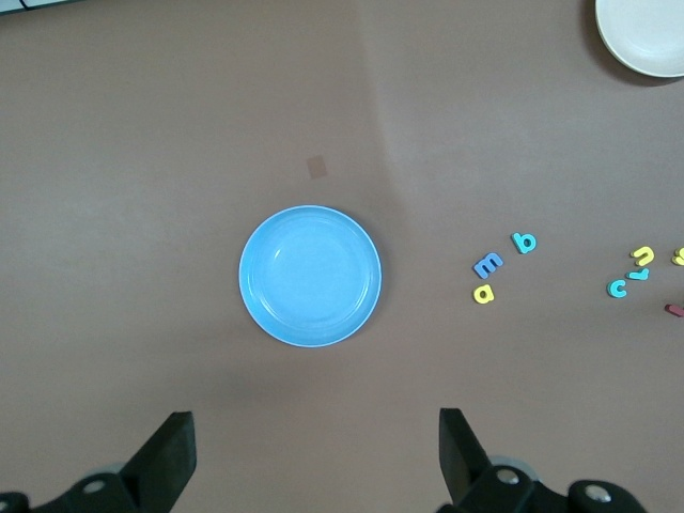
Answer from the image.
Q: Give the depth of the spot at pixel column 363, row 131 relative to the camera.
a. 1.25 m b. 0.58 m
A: b. 0.58 m
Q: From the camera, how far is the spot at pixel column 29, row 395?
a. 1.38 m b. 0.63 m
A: b. 0.63 m
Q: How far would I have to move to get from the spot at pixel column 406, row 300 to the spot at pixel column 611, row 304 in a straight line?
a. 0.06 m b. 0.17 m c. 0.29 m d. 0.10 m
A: c. 0.29 m
